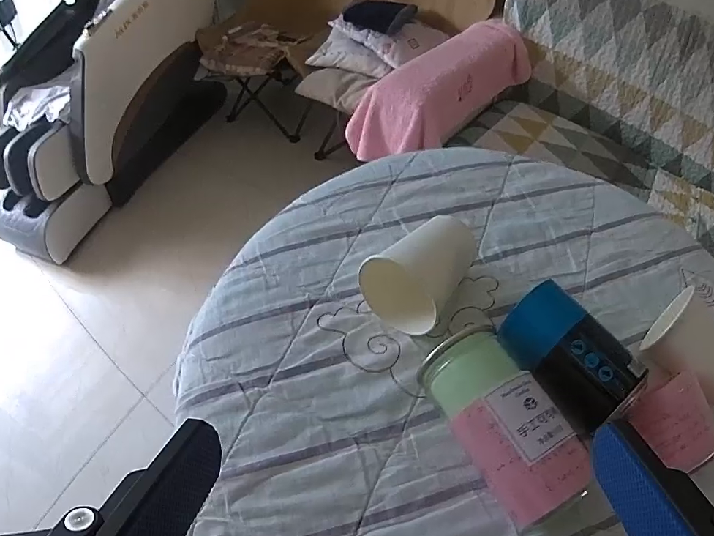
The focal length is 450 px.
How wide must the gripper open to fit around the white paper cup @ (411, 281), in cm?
6.1 centimetres
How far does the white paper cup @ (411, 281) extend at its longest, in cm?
10.1 centimetres
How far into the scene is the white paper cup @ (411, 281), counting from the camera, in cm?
32.4 centimetres
